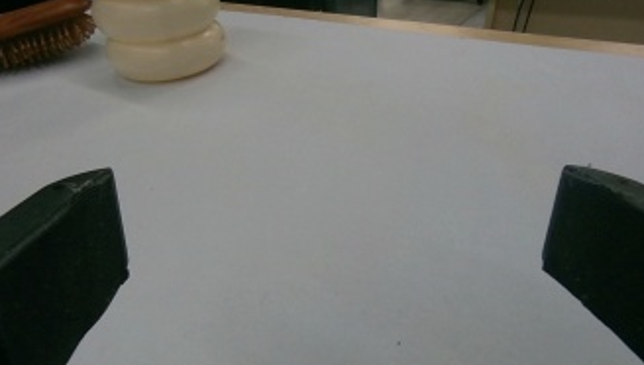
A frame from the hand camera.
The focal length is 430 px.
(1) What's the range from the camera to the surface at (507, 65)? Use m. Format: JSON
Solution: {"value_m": 0.341}
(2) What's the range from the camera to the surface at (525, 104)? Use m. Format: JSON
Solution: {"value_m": 0.285}
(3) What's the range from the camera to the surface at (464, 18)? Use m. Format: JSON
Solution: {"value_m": 2.863}
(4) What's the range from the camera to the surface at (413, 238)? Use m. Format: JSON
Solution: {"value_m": 0.188}
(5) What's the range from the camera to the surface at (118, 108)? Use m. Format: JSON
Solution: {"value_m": 0.313}
